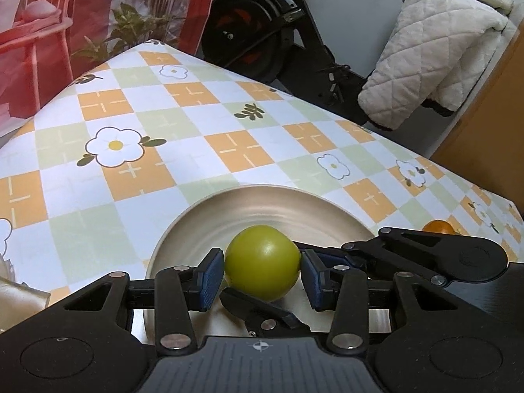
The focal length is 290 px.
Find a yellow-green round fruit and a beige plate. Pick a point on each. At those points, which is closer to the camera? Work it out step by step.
Yellow-green round fruit: at (262, 261), depth: about 14.5 cm
Beige plate: at (308, 219), depth: about 24.1 cm
Comparison: 14.5 < 24.1
Closer: yellow-green round fruit
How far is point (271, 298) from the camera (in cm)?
14.8
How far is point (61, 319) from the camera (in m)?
0.06
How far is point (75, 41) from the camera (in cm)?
57.1
